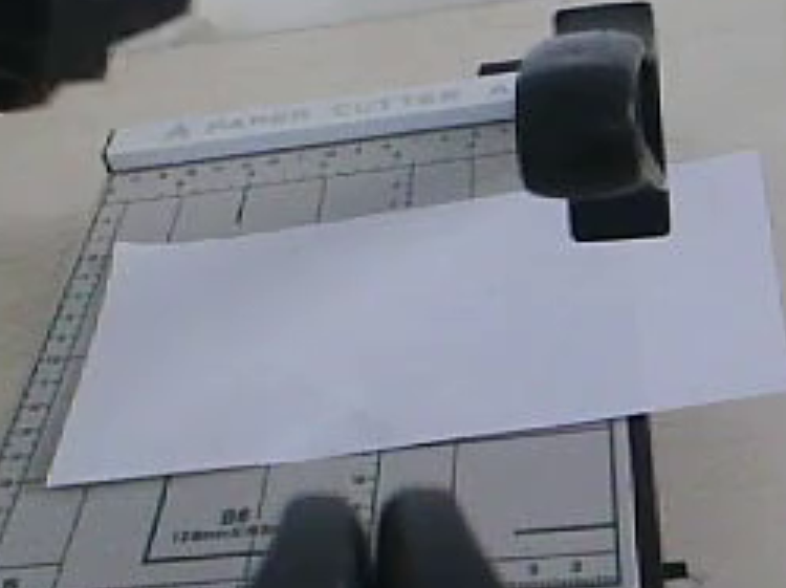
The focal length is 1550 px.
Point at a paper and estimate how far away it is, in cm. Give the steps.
Pixel: (460, 319)
Endpoints: (83, 374), (773, 271)
Span in pixels = √((773 − 83)² + (374 − 271)²) = 698 px
True span ≈ 20.4 cm
Distance from the camera = focal length × true span / span in pixels = 1550 × 20.4 / 698 = 45.3 cm
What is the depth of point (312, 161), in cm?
53.5
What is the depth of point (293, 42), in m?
0.698
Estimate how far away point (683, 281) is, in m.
0.439
